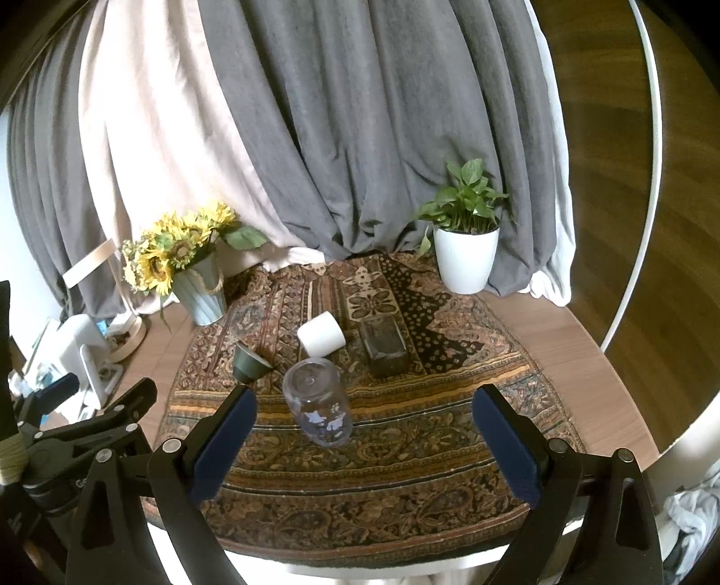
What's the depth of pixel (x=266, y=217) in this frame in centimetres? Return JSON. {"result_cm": 62.6}
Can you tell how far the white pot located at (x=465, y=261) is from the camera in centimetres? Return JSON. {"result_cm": 52.0}
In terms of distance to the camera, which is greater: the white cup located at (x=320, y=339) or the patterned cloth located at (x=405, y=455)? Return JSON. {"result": "white cup"}
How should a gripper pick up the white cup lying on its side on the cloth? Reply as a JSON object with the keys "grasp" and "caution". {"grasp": "Close the jaws gently across the cup's rounded sides and lift straight up", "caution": "It may roll, so approach slowly and avoid bumping the nearby containers"}
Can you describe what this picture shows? Several cups and containers, along with potted greenery and flowers, sit on a patterned cloth over a wooden table in front of curtains, with dark gripper arms in the foreground.
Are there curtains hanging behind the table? Yes, there are.
